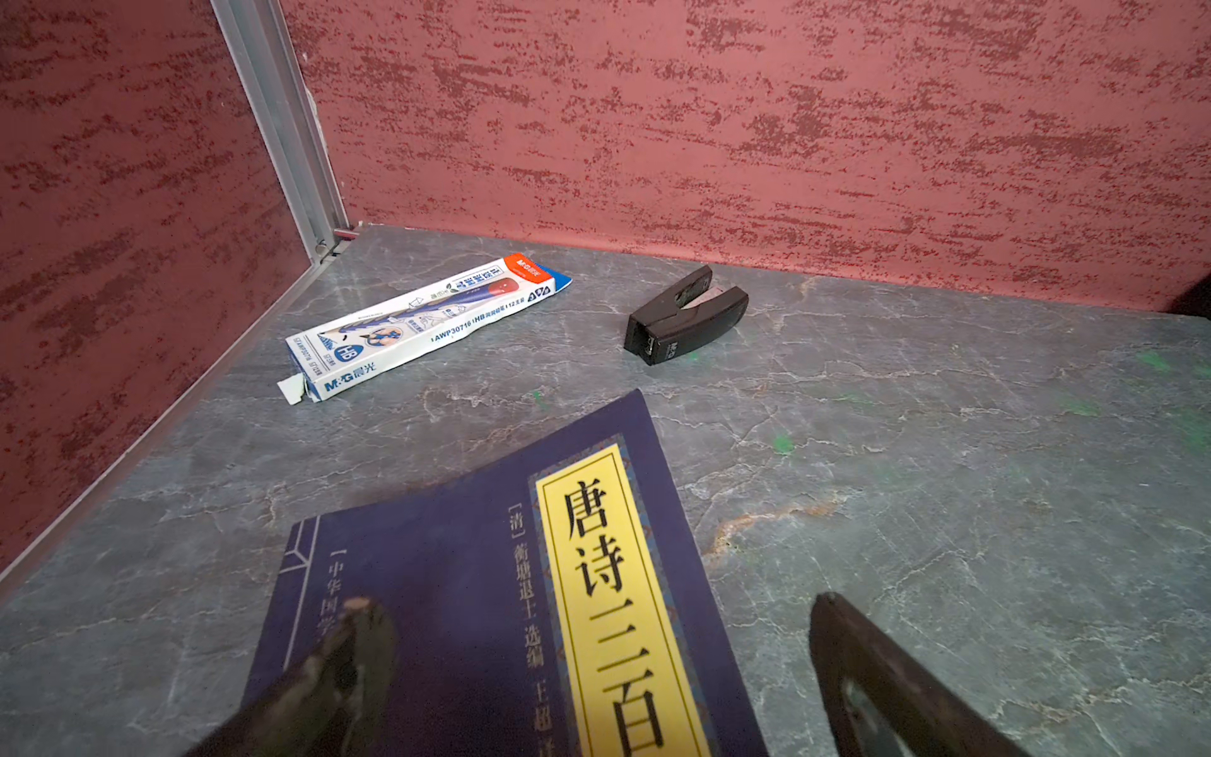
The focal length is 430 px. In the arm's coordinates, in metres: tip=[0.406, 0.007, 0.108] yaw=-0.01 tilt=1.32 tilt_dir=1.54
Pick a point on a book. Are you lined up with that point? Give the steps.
Book: pixel (458, 591)
Going straight down, the gripper lands at: (594, 650)
Gap right in the picture ≈ -0.040 m
Gap up in the picture ≈ 0.019 m
Picture right, in the arm's axes = (cos(yaw), sin(yaw)) = (cos(-0.01), sin(-0.01)) = (1.000, -0.010)
Picture up, in the arm's axes = (-sin(yaw), cos(yaw)) = (0.010, 1.000)
Move = gap right × picture right + gap up × picture up = -0.040 × (1.000, -0.010) + 0.019 × (0.010, 1.000) = (-0.040, 0.019) m
Goal = tip + move = (0.406, 0.007) + (-0.040, 0.019) = (0.366, 0.026) m
Distance to move = √((-0.040)² + 0.019²) = 0.044 m
Lined up (within 0.02 m)? 0.044 ≥ 0.02, so no
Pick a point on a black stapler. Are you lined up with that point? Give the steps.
Black stapler: pixel (685, 313)
Going straight down, the gripper lands at: (594, 650)
Gap right in the picture ≈ 0.068 m
Gap up in the picture ≈ 0.222 m
Picture right, in the arm's axes = (cos(yaw), sin(yaw)) = (cos(-0.01), sin(-0.01)) = (1.000, -0.010)
Picture up, in the arm's axes = (-sin(yaw), cos(yaw)) = (0.010, 1.000)
Move = gap right × picture right + gap up × picture up = 0.068 × (1.000, -0.010) + 0.222 × (0.010, 1.000) = (0.070, 0.221) m
Goal = tip + move = (0.406, 0.007) + (0.070, 0.221) = (0.476, 0.228) m
Distance to move = √(0.070² + 0.221²) = 0.232 m
Lined up (within 0.02 m)? 0.232 ≥ 0.02, so no
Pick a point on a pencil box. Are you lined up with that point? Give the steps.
Pencil box: pixel (421, 320)
Going straight down, the gripper lands at: (594, 650)
Gap right in the picture ≈ -0.118 m
Gap up in the picture ≈ 0.207 m
Picture right, in the arm's axes = (cos(yaw), sin(yaw)) = (cos(-0.01), sin(-0.01)) = (1.000, -0.010)
Picture up, in the arm's axes = (-sin(yaw), cos(yaw)) = (0.010, 1.000)
Move = gap right × picture right + gap up × picture up = -0.118 × (1.000, -0.010) + 0.207 × (0.010, 1.000) = (-0.116, 0.208) m
Goal = tip + move = (0.406, 0.007) + (-0.116, 0.208) = (0.290, 0.215) m
Distance to move = √((-0.116)² + 0.208²) = 0.238 m
Lined up (within 0.02 m)? 0.238 ≥ 0.02, so no
